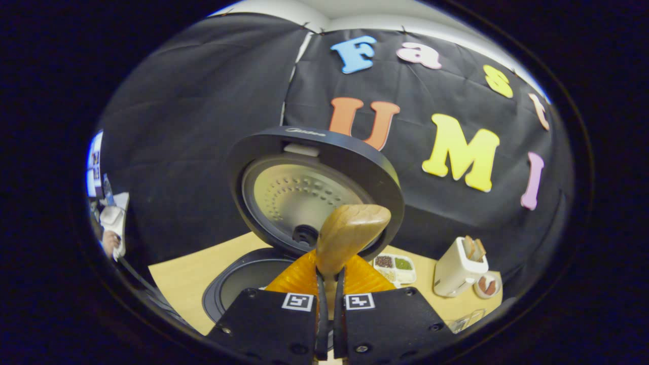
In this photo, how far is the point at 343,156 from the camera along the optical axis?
0.111 meters

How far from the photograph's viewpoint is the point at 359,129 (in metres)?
0.691

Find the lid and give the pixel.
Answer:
(314, 182)

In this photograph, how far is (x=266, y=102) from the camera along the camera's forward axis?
0.634 meters

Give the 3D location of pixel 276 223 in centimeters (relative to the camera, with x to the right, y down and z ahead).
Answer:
(-7.2, 6.0, 21.7)

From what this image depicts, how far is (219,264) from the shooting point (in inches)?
13.58

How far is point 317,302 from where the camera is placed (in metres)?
0.060

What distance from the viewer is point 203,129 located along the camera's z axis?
632mm

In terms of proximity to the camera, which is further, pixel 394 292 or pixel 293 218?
pixel 293 218

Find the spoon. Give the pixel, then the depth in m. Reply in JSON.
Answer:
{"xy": [350, 234], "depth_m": 0.078}

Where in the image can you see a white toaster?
[459,268]

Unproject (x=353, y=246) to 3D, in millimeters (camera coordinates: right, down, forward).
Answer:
(14, 38, 84)

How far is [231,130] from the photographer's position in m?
0.659

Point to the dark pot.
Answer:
(232, 284)

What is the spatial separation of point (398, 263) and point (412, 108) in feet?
2.375

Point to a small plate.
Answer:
(488,286)

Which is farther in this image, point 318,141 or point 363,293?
point 318,141

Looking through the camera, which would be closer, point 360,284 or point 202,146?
point 360,284

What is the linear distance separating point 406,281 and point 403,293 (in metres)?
0.493

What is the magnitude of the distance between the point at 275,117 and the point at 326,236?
2.550 feet

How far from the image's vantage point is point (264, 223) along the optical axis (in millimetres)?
217

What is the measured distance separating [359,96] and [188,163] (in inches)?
38.33
